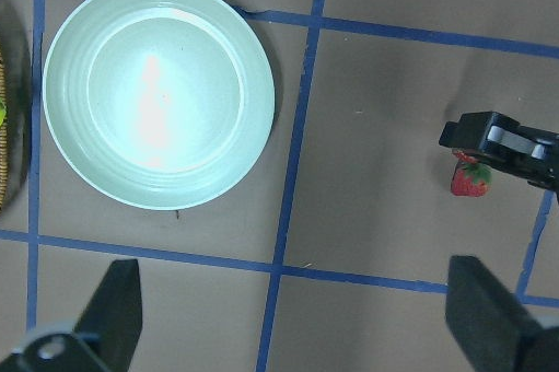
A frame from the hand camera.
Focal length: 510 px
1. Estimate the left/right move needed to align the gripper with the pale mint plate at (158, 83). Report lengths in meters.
0.103 m to the left
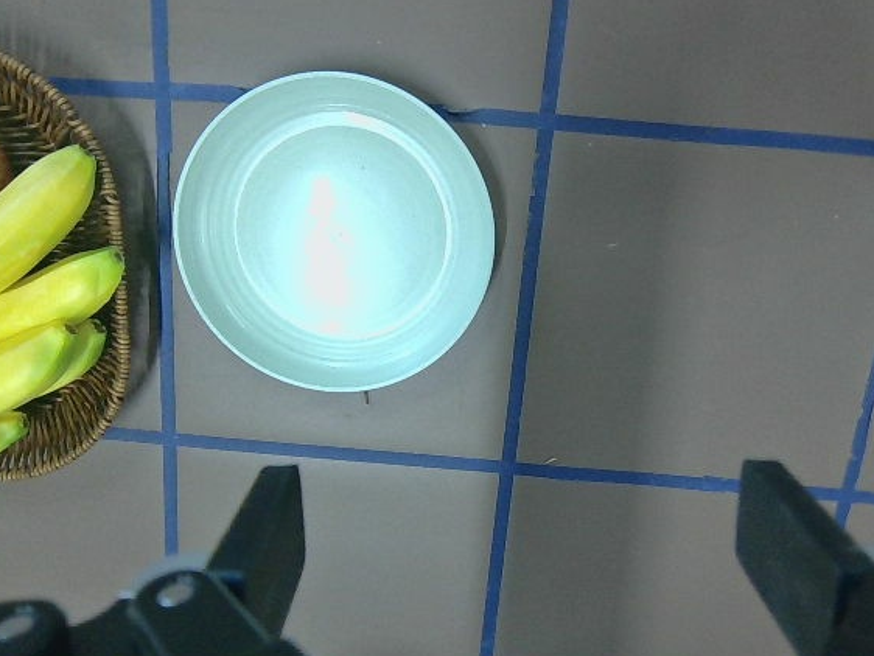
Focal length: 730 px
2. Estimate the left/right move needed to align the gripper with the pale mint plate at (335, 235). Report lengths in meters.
0.102 m to the left
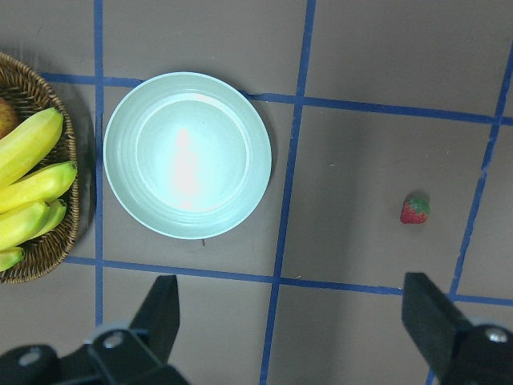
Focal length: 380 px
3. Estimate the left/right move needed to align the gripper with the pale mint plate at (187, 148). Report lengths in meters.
0.109 m to the left
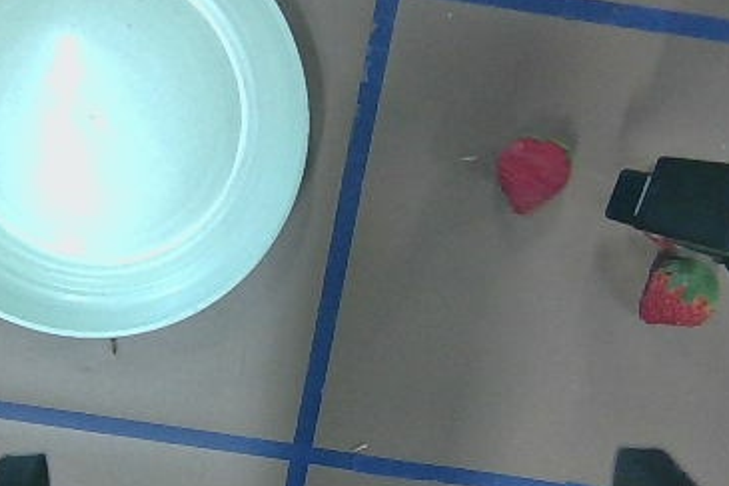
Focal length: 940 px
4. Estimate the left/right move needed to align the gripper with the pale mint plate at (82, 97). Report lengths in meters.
0.098 m to the left
